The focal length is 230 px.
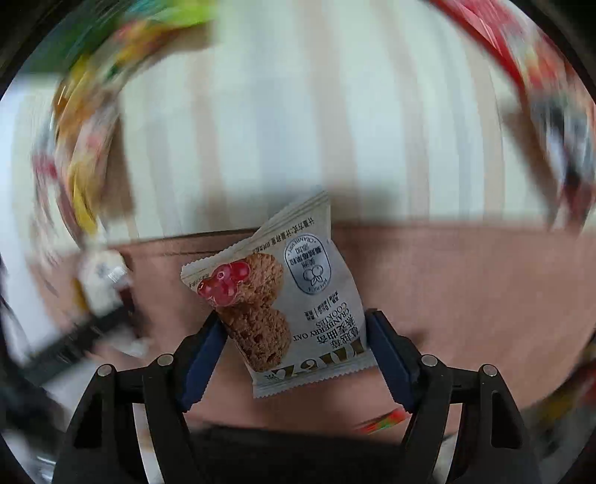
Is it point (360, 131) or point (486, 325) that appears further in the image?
point (486, 325)

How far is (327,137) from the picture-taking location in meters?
0.095

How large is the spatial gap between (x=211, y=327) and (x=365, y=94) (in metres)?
0.128

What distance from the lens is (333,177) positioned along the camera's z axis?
0.101 metres

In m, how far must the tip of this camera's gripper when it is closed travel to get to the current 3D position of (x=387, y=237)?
0.066

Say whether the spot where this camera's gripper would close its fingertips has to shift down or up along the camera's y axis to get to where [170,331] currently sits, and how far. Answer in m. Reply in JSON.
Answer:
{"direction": "down", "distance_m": 0.024}

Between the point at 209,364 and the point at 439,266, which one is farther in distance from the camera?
the point at 439,266

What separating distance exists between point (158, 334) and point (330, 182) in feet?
0.557

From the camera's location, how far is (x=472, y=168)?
85 millimetres

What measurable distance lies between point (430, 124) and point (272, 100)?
7.5 centimetres

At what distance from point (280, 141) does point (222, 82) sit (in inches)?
1.81

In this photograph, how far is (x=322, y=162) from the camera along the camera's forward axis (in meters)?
0.100

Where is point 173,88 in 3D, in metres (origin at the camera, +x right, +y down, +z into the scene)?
(-0.069, -0.093, 0.091)

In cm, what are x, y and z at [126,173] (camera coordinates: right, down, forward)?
(-11.5, -5.4, 11.9)

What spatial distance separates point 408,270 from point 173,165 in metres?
0.143

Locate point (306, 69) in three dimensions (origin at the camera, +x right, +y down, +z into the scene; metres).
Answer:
(0.005, -0.084, 0.081)

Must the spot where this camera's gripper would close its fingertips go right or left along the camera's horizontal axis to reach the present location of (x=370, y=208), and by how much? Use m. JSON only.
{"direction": "right", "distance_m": 0.034}

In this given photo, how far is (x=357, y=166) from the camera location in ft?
0.320

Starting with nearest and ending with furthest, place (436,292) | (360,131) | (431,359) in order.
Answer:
(431,359)
(360,131)
(436,292)

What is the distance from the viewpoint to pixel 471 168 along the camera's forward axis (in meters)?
0.085

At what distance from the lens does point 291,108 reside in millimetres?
92

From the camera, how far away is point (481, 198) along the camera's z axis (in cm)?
9.0

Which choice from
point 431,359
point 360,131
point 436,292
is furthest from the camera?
point 436,292

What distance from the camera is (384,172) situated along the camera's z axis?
0.096m

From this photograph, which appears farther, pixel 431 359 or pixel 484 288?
pixel 484 288

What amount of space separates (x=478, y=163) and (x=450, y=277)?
6.5 centimetres

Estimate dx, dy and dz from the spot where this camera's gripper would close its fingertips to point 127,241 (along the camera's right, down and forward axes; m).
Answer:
(-0.126, -0.044, 0.008)
